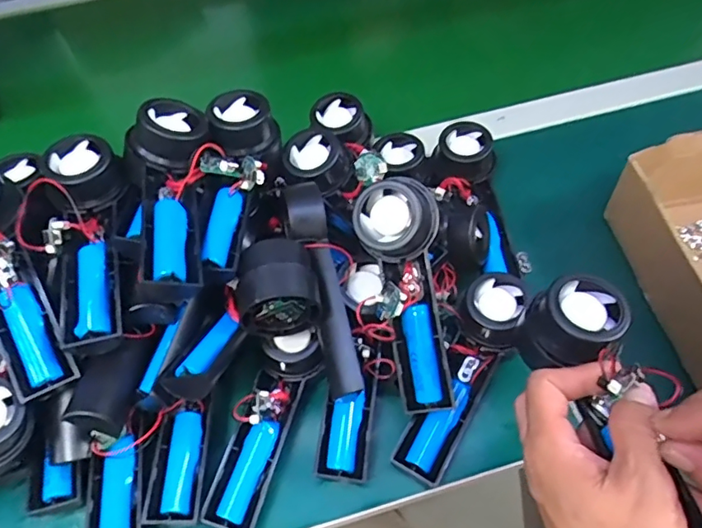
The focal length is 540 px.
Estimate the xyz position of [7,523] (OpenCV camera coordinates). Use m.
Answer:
(-0.238, 0.179, 0.374)

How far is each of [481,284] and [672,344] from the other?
0.500 feet

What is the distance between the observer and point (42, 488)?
368 mm

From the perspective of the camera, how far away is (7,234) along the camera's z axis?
362mm

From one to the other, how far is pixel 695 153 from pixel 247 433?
1.409 feet

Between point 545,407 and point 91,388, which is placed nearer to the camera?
point 545,407

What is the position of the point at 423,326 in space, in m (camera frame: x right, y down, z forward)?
(0.050, 0.042, 0.370)

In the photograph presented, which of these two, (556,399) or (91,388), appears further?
(91,388)

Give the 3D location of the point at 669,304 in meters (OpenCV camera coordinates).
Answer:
(0.237, 0.030, 0.403)

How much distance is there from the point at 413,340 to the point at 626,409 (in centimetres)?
13.9

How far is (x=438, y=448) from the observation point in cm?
37.5

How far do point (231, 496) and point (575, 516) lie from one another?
219 millimetres

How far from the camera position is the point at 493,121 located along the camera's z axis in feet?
1.827

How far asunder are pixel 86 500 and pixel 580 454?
0.312m

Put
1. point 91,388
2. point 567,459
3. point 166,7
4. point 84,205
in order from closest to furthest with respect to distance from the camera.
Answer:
point 567,459 < point 91,388 < point 84,205 < point 166,7

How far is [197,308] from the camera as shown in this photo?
1.207 feet

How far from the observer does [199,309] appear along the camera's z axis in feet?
1.210

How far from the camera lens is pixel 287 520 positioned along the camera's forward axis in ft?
1.227

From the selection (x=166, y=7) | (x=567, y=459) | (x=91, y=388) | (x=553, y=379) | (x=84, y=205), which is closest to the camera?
(x=567, y=459)

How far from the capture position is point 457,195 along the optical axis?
0.486 metres

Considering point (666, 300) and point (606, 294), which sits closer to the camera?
point (606, 294)

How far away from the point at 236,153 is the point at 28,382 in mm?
211

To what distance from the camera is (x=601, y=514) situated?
0.246 metres
